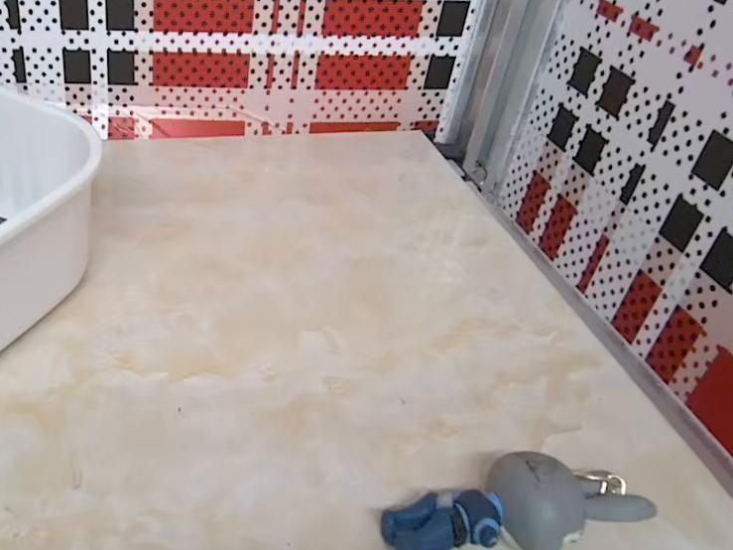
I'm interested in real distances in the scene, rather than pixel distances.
What distance separates pixel (633, 469) from pixel (378, 379)? Reply in plain English.
Straight line: 3.9 in.
How far are pixel (519, 381) and pixel (4, 387) from each other? Reply in plain English.
Estimated: 8.9 in.
Tell me the distance between pixel (681, 491) and pixel (141, 367). Reply in plain English.
Best guess: 8.5 in.
What's the z-distance of pixel (519, 381) from the camera? Reply in plain English.
Somewhere near 12.8 in.
How much distance separates the camera from pixel (4, 387)? Reply in plain English.
Roughly 9.9 in from the viewpoint.
What's the depth of pixel (633, 465) in this frame? Reply in plain English.
Looks like 11.8 in.
Compute the depth of pixel (633, 469) in camera coordinates. Reply in plain English.
The depth is 11.8 in.
Guess how far pixel (141, 367) is from the lens. Reply in plain English.
I'd estimate 11.0 in.
